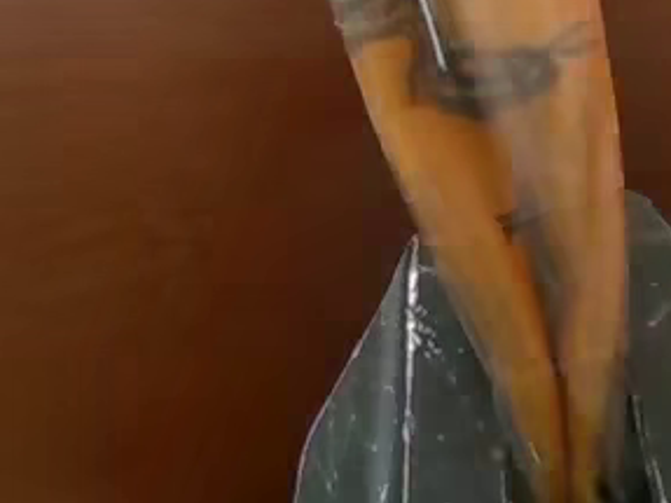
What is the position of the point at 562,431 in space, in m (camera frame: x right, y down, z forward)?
(0.016, 0.013, 0.066)

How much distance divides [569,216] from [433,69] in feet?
0.047

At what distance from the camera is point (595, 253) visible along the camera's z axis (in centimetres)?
6.6

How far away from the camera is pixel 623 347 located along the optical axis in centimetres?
6.7

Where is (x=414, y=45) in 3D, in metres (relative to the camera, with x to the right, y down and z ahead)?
(0.006, -0.015, 0.066)

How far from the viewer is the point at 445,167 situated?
66 millimetres

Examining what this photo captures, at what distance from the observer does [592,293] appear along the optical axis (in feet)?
0.216

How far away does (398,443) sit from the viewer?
0.065 m

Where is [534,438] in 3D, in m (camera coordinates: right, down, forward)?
(0.014, 0.013, 0.066)

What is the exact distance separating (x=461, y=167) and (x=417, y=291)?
0.041ft

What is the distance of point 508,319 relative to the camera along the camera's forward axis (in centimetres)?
6.6

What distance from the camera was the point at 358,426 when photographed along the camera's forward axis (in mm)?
68

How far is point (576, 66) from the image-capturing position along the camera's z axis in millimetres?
64

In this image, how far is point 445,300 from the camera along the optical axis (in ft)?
0.237

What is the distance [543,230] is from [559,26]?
1.5cm

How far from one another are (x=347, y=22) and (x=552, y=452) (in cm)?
3.5
